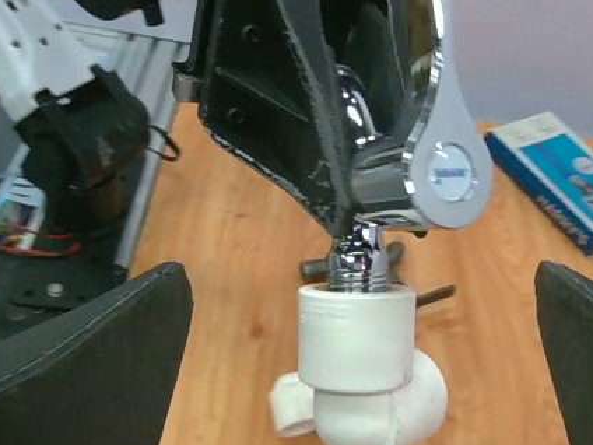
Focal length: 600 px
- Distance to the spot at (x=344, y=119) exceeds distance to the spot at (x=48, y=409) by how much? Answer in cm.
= 8.4
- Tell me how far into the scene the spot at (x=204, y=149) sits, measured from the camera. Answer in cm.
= 65.9
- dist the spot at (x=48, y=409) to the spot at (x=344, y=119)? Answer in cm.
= 11.4
